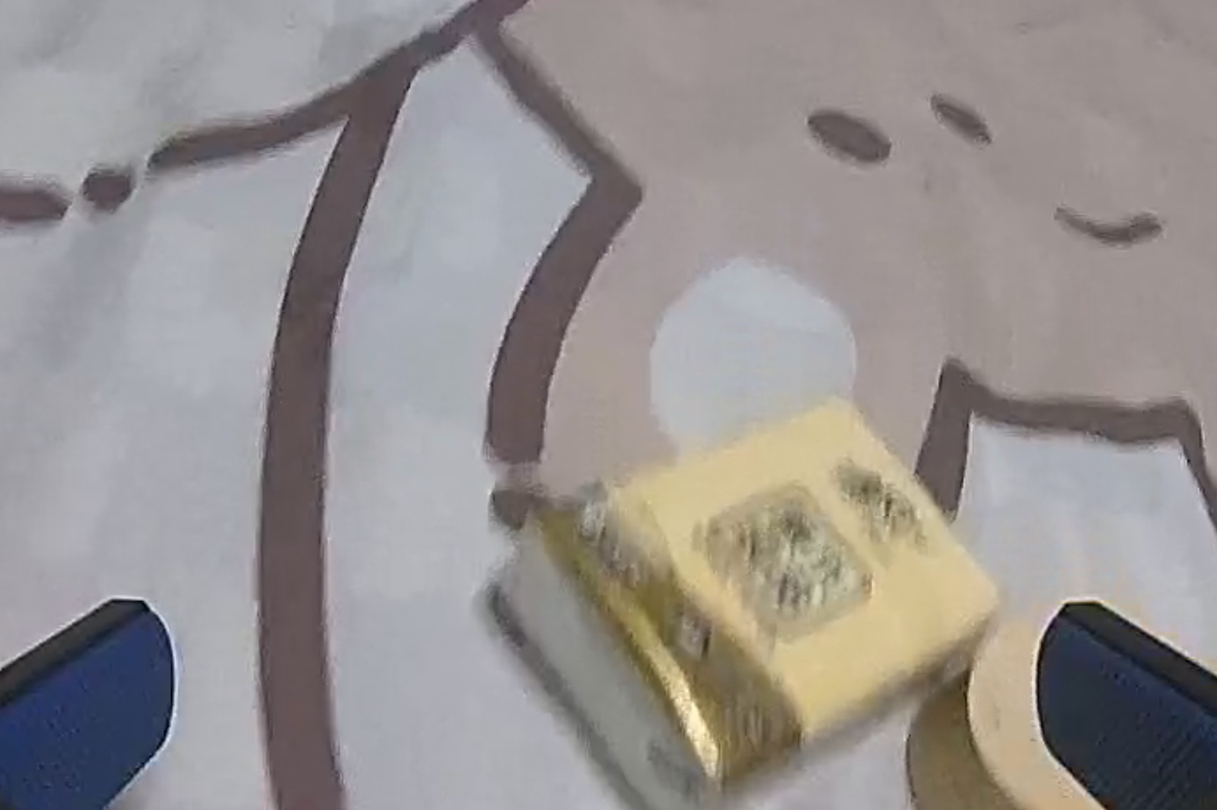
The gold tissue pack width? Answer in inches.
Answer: 2.0 inches
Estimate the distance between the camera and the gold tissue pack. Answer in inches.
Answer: 7.9 inches
